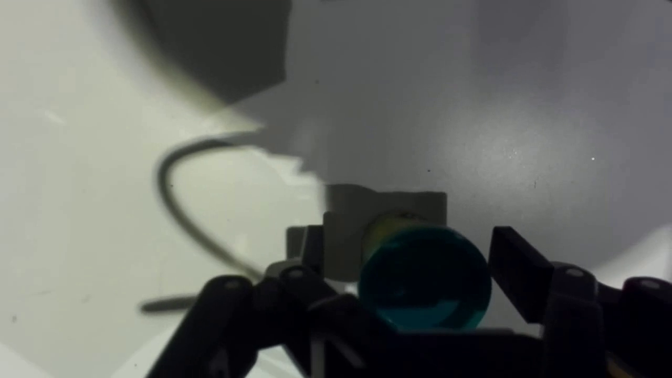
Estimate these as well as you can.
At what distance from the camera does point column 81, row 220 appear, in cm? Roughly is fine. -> Approximately 19 cm.
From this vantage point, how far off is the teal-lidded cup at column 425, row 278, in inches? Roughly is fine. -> Roughly 6 in from the viewpoint.
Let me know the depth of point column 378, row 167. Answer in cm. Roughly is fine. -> Roughly 19 cm from the viewpoint.
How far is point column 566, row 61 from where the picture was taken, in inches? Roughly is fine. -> The depth is 7 in.
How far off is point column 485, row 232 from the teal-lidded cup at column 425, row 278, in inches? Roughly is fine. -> Roughly 3 in.
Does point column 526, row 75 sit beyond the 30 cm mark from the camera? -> nope
